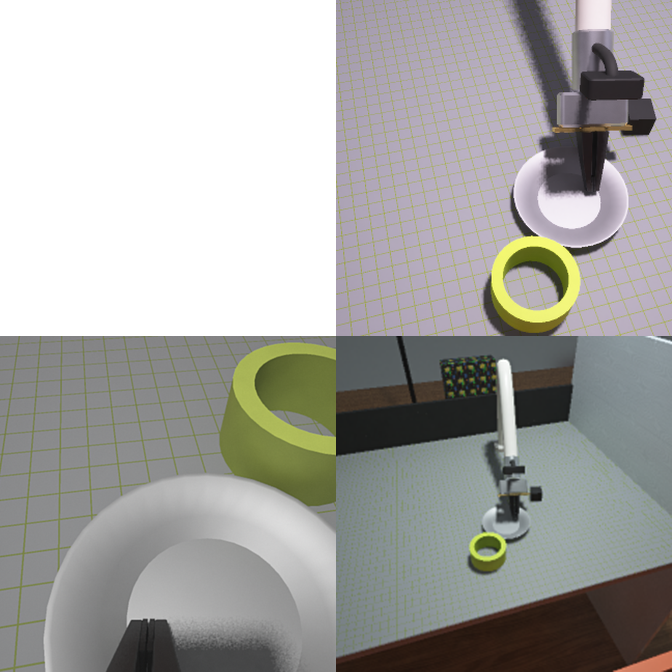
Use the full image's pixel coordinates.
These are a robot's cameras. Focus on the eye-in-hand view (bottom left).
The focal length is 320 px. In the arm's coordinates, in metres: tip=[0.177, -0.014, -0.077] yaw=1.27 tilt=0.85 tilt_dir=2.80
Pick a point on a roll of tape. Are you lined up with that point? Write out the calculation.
Roll of tape: at (317, 397)
Going straight down, the gripper lands at: (149, 633)
Offset right in the image ≈ 0.118 m
Offset up in the image ≈ 0.158 m
Image right, in the arm's axes = (cos(yaw), sin(yaw)) = (cos(1.27), sin(1.27)) = (0.296, 0.955)
Image up, in the arm's axes = (-sin(yaw), cos(yaw)) = (-0.955, 0.296)
Move = offset right × image right + offset up × image up = 0.118 × (0.296, 0.955) + 0.158 × (-0.955, 0.296) = (-0.116, 0.159) m
New position = tip + move = (0.177, -0.014) + (-0.116, 0.159) = (0.061, 0.145) m
Length of the move = √((-0.116)² + 0.159²) = 0.197 m
Lined up (within 0.02 m)? 0.197 ≥ 0.02, so no
